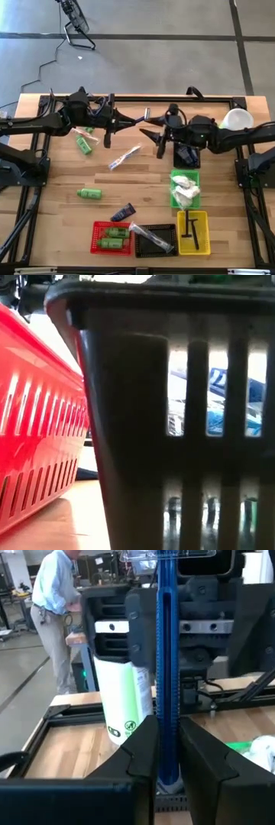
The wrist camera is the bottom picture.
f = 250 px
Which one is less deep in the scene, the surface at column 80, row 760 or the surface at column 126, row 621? The surface at column 126, row 621
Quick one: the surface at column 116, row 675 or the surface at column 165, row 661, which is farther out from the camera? The surface at column 116, row 675
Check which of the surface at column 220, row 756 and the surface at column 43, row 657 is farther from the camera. The surface at column 43, row 657
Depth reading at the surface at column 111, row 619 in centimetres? 20.6 cm
